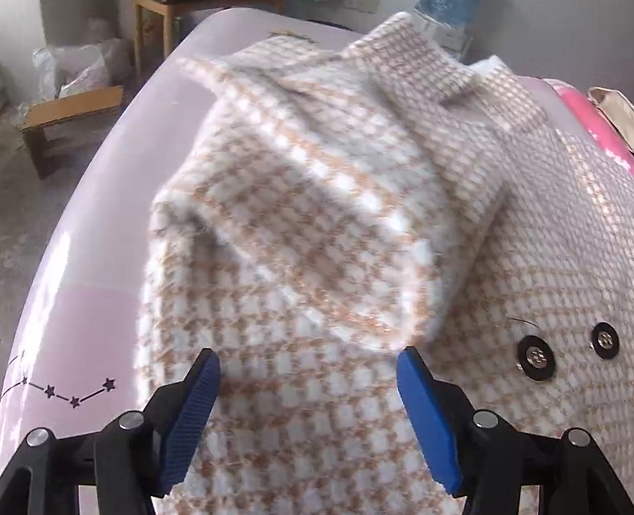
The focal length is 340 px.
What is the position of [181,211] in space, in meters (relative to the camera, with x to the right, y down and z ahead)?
(-0.059, -0.020, 0.141)

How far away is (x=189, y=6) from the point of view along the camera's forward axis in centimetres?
67.5

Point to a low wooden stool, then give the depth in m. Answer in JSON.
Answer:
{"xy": [64, 114], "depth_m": 0.637}

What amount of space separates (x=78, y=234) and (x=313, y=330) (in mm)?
132

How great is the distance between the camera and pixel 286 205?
150 millimetres

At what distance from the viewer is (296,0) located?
4.120 ft

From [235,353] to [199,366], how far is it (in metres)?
0.026

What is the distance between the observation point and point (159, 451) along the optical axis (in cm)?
6.3

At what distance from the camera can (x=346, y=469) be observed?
111 mm

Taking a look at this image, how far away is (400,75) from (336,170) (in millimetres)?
219

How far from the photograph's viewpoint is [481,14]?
4.238 ft

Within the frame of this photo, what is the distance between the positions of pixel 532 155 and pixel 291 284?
0.309 metres

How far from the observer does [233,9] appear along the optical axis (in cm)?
38.4

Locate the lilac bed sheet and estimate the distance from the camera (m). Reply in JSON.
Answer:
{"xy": [83, 316], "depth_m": 0.127}

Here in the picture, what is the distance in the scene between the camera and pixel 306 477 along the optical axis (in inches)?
4.17

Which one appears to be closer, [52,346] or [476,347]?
[52,346]

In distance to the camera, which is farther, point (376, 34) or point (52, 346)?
point (376, 34)

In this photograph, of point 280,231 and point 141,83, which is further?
point 141,83

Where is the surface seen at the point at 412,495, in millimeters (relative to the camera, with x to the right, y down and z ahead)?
(39, 94, 108)
